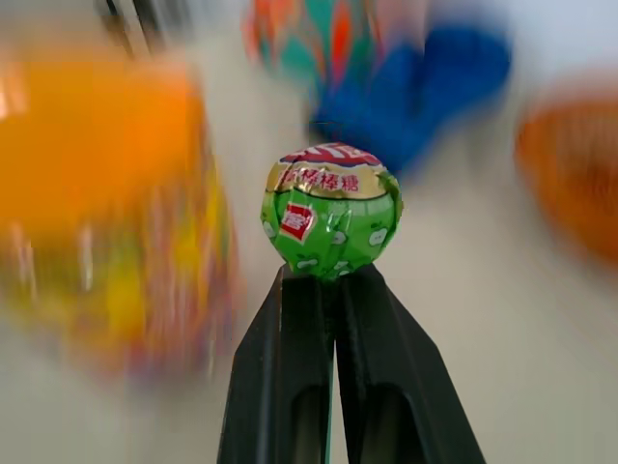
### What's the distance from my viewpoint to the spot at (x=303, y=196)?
6.9 cm

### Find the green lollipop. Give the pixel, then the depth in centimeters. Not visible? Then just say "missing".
(x=330, y=223), 6.8 cm

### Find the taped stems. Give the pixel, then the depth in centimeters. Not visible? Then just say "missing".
missing

